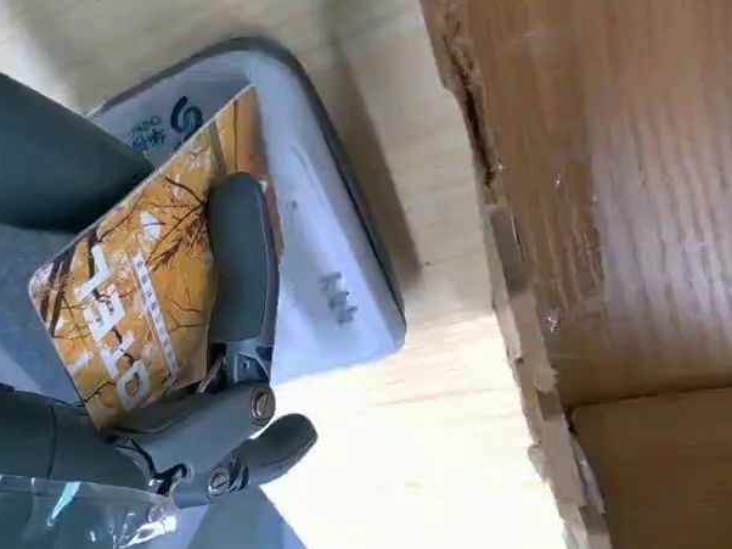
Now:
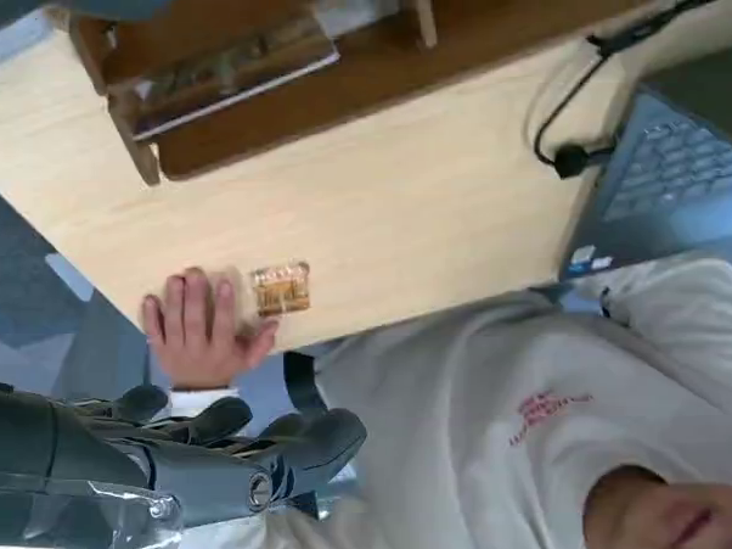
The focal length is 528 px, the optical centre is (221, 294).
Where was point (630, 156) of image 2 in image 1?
out of view
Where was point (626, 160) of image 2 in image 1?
out of view
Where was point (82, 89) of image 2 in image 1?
[381, 382]
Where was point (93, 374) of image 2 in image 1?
[229, 547]
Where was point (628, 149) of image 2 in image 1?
out of view
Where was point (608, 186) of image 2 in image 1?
out of view
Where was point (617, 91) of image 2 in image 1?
out of view
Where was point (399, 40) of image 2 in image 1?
out of view
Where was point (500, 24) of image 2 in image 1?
out of view
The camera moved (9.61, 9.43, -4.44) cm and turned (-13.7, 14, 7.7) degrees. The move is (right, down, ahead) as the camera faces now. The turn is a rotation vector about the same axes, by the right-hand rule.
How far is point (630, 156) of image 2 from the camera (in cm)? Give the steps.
In image 1: out of view, so can't triangulate
Depth by eye ≈ 38.6 cm
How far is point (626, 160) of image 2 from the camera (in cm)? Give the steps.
In image 1: out of view, so can't triangulate
Depth by eye ≈ 38.9 cm
